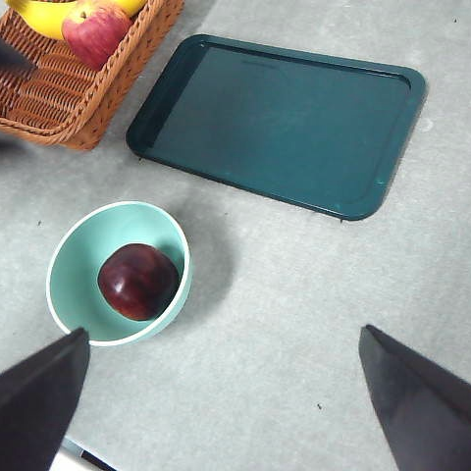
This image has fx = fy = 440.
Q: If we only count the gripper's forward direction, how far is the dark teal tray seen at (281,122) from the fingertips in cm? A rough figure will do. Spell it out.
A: thirty-four centimetres
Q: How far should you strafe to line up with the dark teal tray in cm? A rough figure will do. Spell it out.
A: right five centimetres
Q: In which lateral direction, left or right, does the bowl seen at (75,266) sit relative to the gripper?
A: left
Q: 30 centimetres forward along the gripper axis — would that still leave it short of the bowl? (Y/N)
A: N
